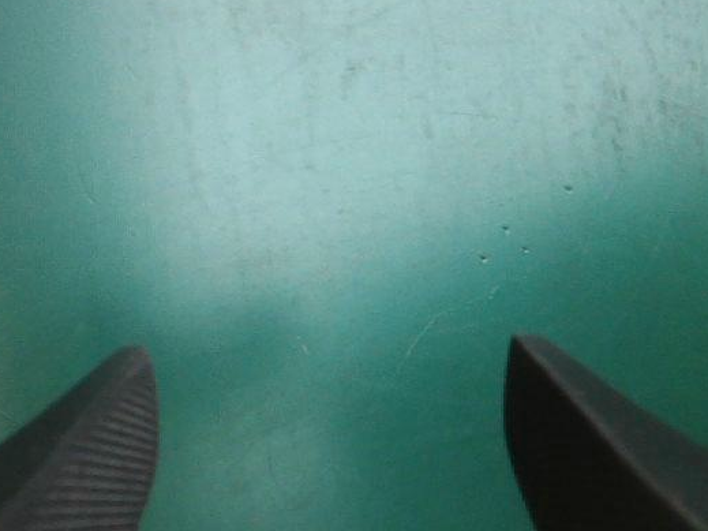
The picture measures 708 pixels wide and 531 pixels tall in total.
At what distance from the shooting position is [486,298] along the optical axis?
0.244 m

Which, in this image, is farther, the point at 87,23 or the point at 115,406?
the point at 87,23

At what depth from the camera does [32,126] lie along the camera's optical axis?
0.647 ft

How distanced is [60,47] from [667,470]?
0.195 m

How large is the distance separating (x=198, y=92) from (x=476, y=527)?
0.174 meters

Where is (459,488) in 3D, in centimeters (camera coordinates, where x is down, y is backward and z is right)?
(7.5, -23.9, 3.5)

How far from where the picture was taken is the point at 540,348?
0.368 feet

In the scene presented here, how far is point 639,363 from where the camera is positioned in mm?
263

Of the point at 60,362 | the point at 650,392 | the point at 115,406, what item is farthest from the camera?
the point at 650,392

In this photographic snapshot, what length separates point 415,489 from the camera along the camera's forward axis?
0.769 feet

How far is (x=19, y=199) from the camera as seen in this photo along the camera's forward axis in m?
0.196

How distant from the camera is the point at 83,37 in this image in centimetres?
20.2

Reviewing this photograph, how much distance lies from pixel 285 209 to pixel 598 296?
0.403ft

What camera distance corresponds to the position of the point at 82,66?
0.202 metres

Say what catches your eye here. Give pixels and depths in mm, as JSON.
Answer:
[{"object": "teal-green cover", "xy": [330, 124], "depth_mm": 226}]

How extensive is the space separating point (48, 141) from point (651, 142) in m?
0.220

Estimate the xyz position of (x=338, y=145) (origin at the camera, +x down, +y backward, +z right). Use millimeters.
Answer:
(-41, -227, -5)

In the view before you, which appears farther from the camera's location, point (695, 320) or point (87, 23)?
point (695, 320)
